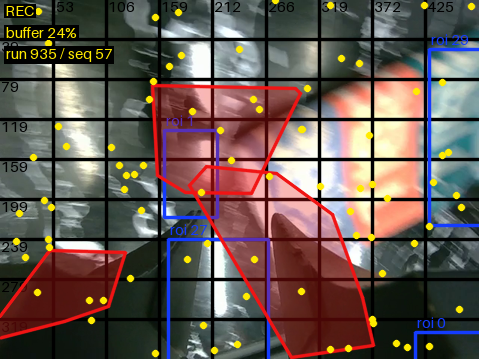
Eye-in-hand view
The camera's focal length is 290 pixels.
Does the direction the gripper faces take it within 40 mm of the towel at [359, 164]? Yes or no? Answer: no
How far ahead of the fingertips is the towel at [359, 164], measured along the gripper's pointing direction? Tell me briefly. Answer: Around 68 mm to go.
